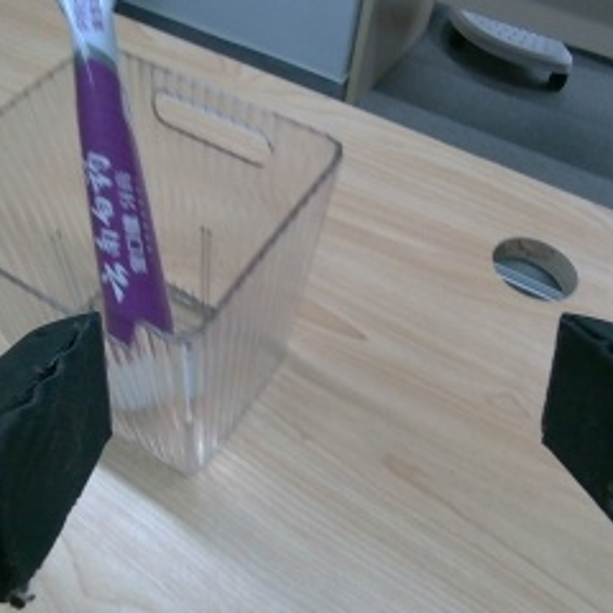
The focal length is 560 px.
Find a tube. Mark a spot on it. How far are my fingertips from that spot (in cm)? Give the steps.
Where the fingertips would meet: pixel (323, 338), depth: about 11.2 cm
Tube: pixel (118, 192), depth: about 19.2 cm
Ahead = object depth - fingertip depth = 19.2 - 11.2 = 8.0 cm
Right of the fingertips: about -6.5 cm
Down from the fingertips: about -4.6 cm
Straight-line distance = sqrt(ahead^2 + right^2 + down^2) = sqrt(8.0^2 + (-6.5)^2 + (-4.6)^2) = 11.3 cm
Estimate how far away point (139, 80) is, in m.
0.209
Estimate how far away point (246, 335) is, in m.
0.190
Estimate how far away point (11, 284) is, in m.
0.172
